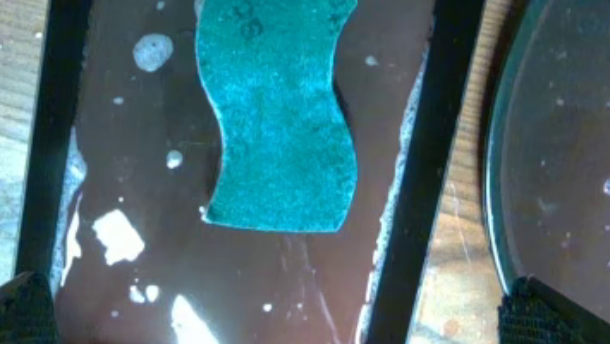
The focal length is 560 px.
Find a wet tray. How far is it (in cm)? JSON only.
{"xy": [219, 319], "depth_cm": 29.8}
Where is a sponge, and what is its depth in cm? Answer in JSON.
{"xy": [268, 21], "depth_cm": 24.7}
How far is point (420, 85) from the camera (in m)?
0.291
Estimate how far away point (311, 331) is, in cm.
30.4
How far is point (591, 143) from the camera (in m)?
0.302
